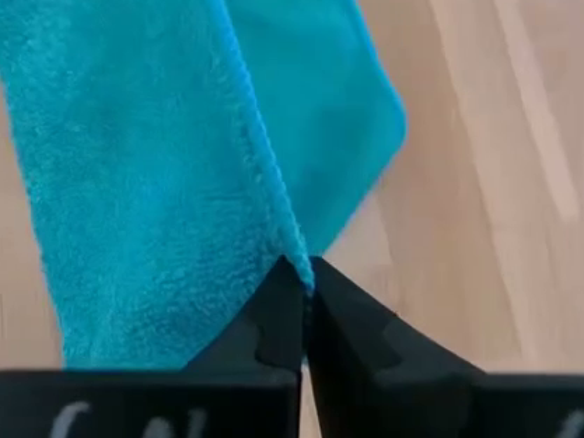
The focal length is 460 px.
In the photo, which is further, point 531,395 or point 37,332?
point 37,332

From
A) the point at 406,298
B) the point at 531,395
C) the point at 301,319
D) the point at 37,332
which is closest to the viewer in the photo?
the point at 531,395

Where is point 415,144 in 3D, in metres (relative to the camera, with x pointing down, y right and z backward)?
(-0.034, 0.055, -0.209)

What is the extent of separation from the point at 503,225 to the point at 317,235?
87 mm

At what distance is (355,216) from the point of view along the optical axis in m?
0.198

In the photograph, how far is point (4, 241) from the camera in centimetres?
16.8

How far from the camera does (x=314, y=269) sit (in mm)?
102

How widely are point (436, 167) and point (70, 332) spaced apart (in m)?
0.167

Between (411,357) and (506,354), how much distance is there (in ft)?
0.528

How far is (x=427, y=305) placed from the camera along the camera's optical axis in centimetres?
19.9

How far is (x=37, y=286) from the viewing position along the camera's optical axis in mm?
168

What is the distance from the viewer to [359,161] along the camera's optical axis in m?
0.201

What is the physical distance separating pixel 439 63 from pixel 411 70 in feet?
0.049

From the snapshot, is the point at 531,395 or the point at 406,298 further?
the point at 406,298

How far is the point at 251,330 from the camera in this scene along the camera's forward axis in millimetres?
74

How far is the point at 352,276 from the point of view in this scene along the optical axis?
19.4cm

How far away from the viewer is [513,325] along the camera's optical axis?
20.5cm

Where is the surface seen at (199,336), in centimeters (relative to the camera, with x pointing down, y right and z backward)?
(3.4, -2.7, -13.1)

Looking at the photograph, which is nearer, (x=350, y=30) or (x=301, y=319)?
(x=301, y=319)

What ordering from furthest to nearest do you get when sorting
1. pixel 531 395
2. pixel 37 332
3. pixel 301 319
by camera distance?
pixel 37 332
pixel 301 319
pixel 531 395

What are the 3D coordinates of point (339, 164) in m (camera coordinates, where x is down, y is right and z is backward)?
(-0.024, 0.020, -0.199)

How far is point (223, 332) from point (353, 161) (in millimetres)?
139

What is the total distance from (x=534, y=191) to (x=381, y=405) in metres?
0.198
